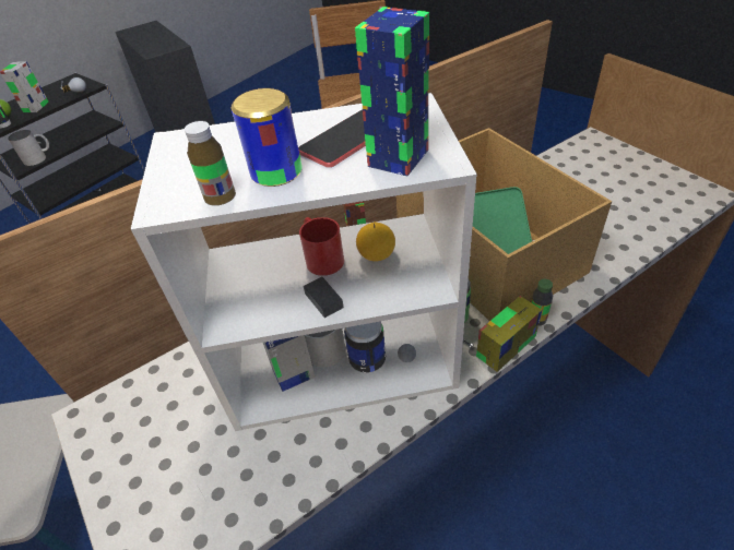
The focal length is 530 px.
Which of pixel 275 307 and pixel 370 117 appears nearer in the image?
pixel 370 117

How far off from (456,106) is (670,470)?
1.45 metres

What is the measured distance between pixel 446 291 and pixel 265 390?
45.0 cm

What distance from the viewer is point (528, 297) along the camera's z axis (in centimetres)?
117.9

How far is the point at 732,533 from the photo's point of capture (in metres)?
1.65

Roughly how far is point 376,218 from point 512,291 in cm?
71.8

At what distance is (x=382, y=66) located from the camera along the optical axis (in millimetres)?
625

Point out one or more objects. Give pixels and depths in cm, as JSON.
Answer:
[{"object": "box", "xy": [508, 333], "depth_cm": 105.8}, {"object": "phone", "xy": [336, 142], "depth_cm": 78.2}, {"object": "mug", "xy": [326, 252], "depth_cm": 92.4}, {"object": "can", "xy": [268, 136], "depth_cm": 67.0}]

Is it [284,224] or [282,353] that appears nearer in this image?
[282,353]

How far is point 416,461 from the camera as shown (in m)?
1.90

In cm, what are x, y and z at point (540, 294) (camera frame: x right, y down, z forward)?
(37.2, 4.1, 112.2)

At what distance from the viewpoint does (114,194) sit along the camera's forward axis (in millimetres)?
1190

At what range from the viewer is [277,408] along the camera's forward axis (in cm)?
106.9

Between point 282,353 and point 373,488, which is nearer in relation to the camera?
point 282,353

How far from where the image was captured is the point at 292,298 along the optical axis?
92.9 centimetres

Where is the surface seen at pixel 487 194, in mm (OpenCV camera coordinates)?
(310, -206, 1342)

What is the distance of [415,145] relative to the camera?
2.338ft

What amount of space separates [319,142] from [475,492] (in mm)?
1464
